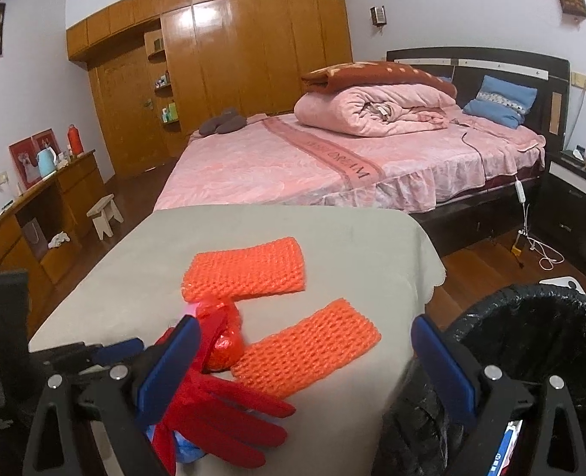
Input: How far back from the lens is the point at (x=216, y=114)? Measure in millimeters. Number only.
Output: 2857
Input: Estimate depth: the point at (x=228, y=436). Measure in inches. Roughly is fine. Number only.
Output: 6
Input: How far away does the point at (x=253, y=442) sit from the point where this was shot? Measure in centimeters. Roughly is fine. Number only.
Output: 15
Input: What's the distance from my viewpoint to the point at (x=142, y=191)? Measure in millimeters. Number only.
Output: 2566
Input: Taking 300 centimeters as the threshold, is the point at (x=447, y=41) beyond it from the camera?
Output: no
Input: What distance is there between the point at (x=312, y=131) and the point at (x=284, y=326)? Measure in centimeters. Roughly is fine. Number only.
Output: 121
